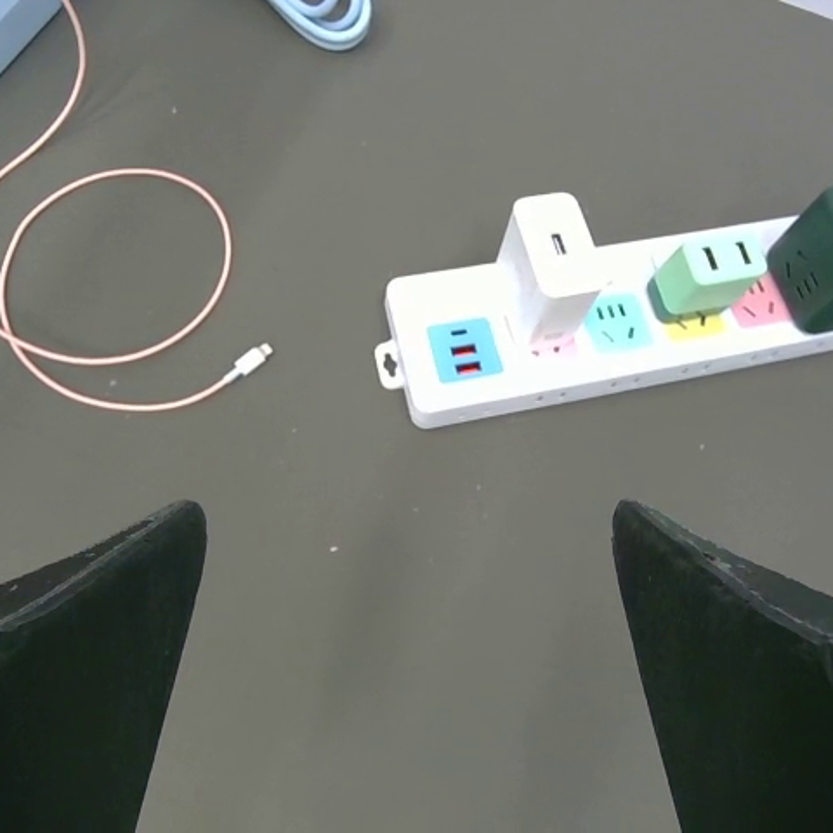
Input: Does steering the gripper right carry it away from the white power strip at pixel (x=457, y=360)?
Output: no
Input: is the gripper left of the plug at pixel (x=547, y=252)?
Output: yes
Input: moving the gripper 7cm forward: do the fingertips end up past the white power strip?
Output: no
